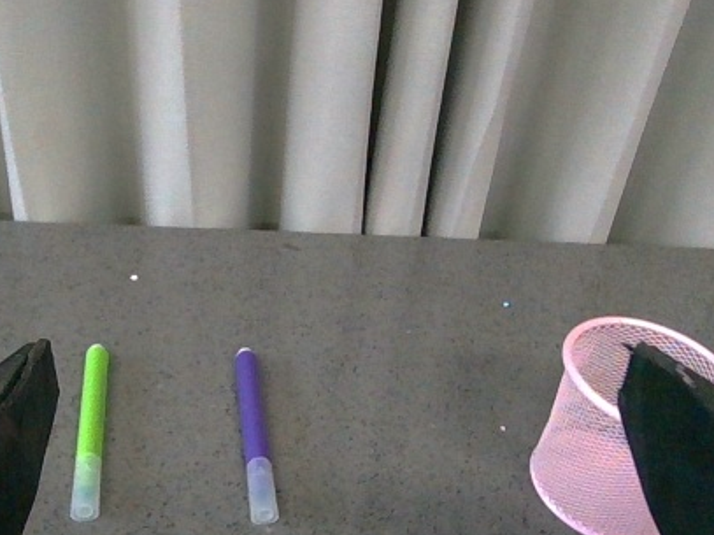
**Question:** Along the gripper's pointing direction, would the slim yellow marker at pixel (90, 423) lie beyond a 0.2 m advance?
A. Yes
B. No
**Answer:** A

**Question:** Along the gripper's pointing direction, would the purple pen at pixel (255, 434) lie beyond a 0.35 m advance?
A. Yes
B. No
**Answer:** B

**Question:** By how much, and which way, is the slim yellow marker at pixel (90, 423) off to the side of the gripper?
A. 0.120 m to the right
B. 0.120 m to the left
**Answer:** B

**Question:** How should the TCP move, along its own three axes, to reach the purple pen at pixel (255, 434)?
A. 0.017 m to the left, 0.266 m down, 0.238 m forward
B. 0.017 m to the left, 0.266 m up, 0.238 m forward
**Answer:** A

